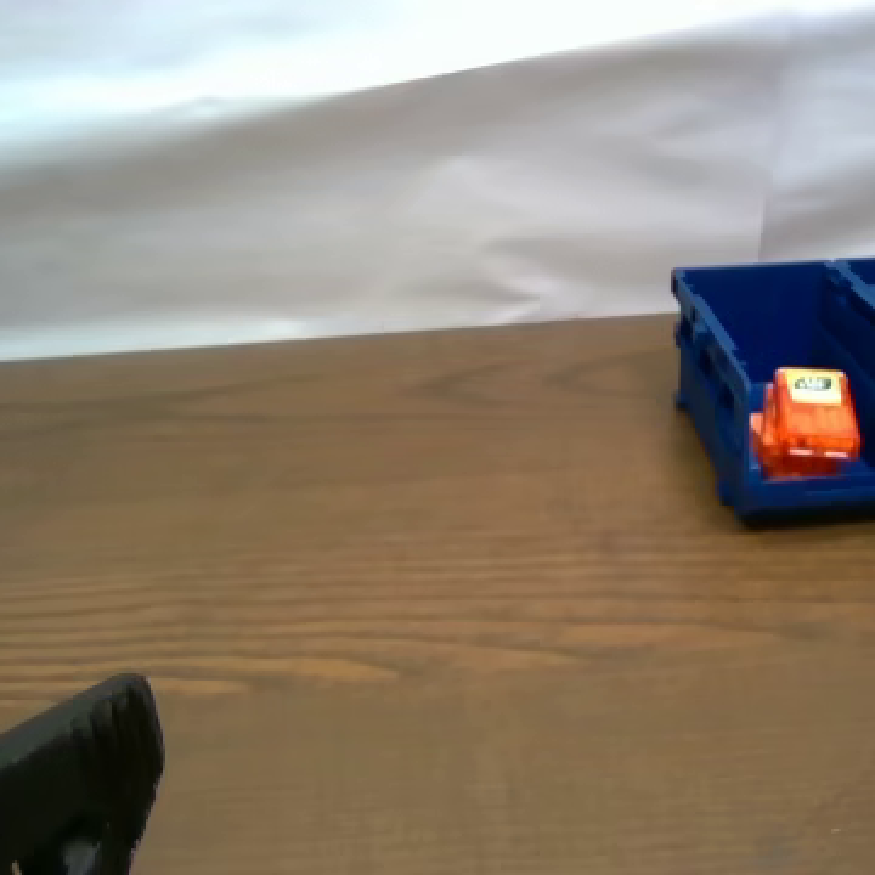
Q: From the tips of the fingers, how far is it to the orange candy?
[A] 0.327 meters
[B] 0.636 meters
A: A
